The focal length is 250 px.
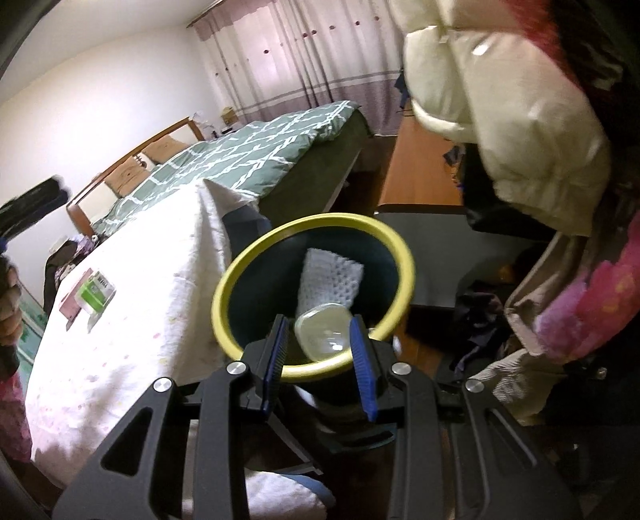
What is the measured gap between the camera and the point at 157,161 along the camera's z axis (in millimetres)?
2072

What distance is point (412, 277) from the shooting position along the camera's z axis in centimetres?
22.3

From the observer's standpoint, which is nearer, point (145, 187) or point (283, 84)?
point (145, 187)

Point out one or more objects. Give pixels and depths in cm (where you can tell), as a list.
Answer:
- pink packet (72, 303)
- white foam net (329, 275)
- white-clothed table (140, 280): 28.5 cm
- green box (98, 289)
- clear plastic cup (324, 332)

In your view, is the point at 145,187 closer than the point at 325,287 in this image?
No

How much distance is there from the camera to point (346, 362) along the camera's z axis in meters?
0.183

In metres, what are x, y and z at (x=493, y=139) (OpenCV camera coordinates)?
(0.107, -0.075, 0.107)

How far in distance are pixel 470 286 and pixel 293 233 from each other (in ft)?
1.714

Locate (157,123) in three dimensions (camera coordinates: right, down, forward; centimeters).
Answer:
(-190.2, -165.0, 211.5)

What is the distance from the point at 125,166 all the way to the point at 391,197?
2577mm

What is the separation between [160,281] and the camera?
26.2cm

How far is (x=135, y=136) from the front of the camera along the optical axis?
1.904 metres

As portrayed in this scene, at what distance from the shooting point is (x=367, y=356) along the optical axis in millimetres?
86

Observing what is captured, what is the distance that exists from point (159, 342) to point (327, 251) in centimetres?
24.8

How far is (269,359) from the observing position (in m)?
0.084

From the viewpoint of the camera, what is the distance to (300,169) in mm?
1058

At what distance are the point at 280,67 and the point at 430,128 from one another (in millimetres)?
3033

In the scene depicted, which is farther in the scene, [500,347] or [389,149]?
[389,149]
